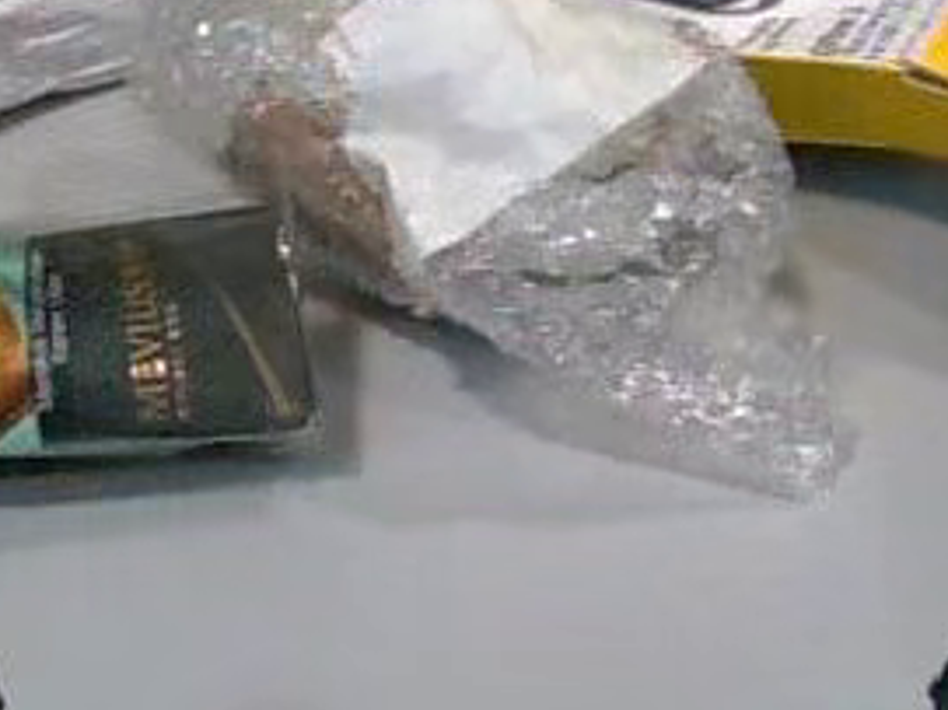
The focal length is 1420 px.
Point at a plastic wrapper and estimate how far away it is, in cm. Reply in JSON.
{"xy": [557, 180], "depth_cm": 23.8}
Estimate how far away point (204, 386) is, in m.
0.244
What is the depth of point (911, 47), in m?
0.301
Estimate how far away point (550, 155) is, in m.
0.238
